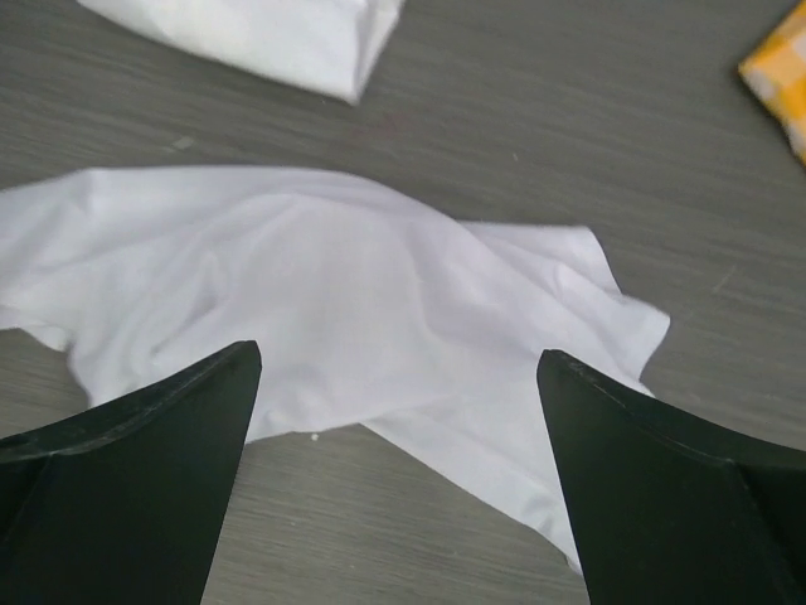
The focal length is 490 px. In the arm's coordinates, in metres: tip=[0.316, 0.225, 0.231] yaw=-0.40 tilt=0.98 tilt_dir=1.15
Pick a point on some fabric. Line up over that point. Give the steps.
Fabric: pixel (404, 320)
Going straight down, the gripper lands at: (390, 357)
Error right in the picture ≈ 0.009 m
Error up in the picture ≈ 0.027 m
Picture right, in the arm's axes = (cos(yaw), sin(yaw)) = (cos(-0.40), sin(-0.40)) = (0.921, -0.389)
Picture up, in the arm's axes = (-sin(yaw), cos(yaw)) = (0.389, 0.921)
Move = error right × picture right + error up × picture up = 0.009 × (0.921, -0.389) + 0.027 × (0.389, 0.921) = (0.019, 0.021) m
New position = tip + move = (0.316, 0.225) + (0.019, 0.021) = (0.335, 0.246) m
Distance to move = √(0.019² + 0.021²) = 0.028 m
Lined up to begin with (within 0.02 m)? 0.028 ≥ 0.02, so no
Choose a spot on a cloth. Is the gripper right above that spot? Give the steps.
Cloth: pixel (773, 72)
Going straight down, the gripper lands at: (390, 357)
Error right in the picture ≈ 0.283 m
Error up in the picture ≈ 0.215 m
Picture right, in the arm's axes = (cos(yaw), sin(yaw)) = (cos(-0.40), sin(-0.40)) = (0.921, -0.389)
Picture up, in the arm's axes = (-sin(yaw), cos(yaw)) = (0.389, 0.921)
Move = error right × picture right + error up × picture up = 0.283 × (0.921, -0.389) + 0.215 × (0.389, 0.921) = (0.344, 0.088) m
New position = tip + move = (0.316, 0.225) + (0.344, 0.088) = (0.660, 0.313) m
Distance to move = √(0.344² + 0.088²) = 0.355 m
Lined up (within 0.02 m)? 0.355 ≥ 0.02, so no
